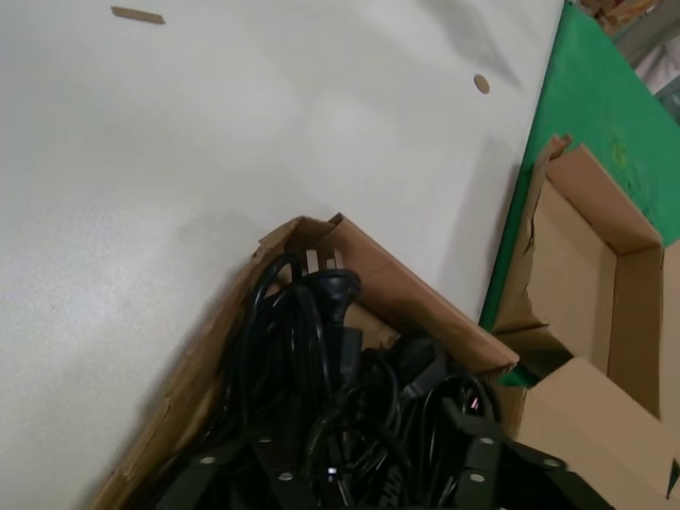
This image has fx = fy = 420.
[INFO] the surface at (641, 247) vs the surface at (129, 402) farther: the surface at (641, 247)
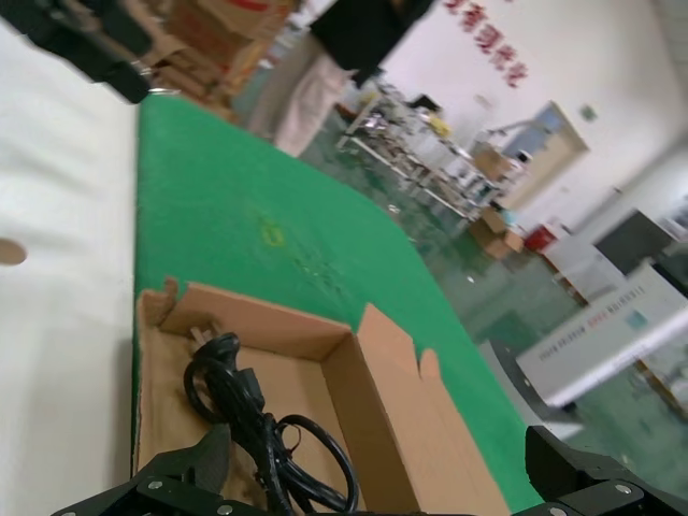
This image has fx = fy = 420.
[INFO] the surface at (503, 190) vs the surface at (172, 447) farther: the surface at (503, 190)
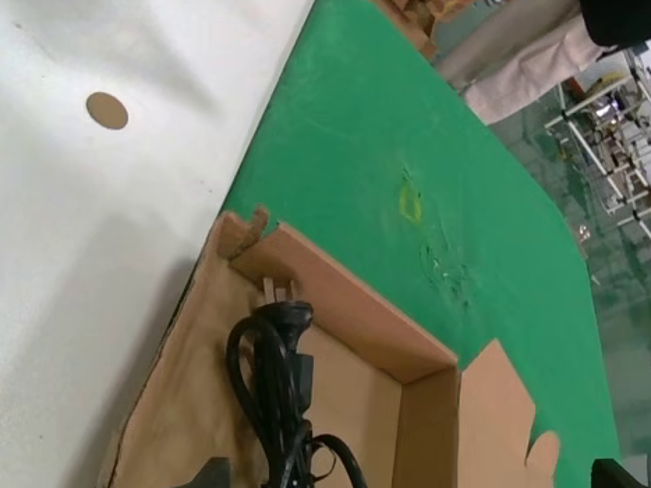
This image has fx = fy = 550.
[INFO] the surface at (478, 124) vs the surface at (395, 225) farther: the surface at (478, 124)
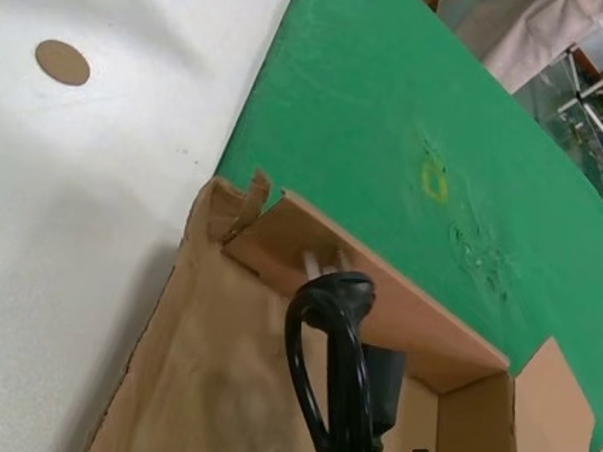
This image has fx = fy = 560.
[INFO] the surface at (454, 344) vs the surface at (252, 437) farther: the surface at (454, 344)
